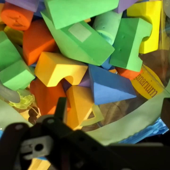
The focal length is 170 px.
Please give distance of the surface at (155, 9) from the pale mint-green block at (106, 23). 3.4 inches
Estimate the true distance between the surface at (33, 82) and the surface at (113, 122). 6.8 inches
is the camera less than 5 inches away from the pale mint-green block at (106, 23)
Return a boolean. false
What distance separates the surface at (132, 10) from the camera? 10.9 inches
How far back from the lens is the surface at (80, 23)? 9.4 inches
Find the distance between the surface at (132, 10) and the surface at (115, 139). 8.7 inches
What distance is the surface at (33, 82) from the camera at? 13.2 inches
